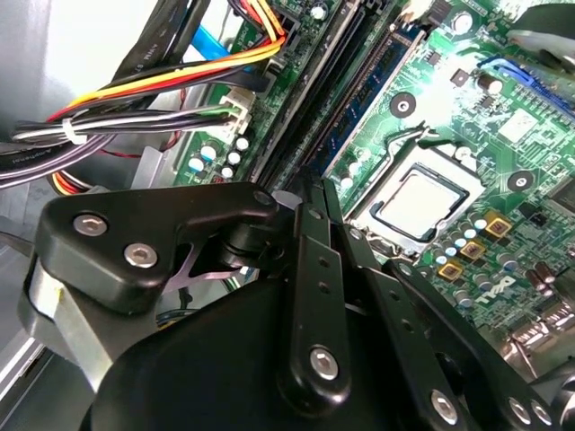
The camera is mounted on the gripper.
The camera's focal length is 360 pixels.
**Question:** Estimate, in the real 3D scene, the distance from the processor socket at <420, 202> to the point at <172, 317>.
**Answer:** About 0.197 m

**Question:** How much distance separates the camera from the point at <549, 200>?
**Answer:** About 0.184 m

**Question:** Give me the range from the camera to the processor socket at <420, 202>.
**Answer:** About 0.185 m

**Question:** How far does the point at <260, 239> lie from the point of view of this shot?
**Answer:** About 0.114 m

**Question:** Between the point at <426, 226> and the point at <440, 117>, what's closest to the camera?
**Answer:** The point at <440, 117>

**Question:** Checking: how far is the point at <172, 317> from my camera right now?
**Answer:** About 0.269 m

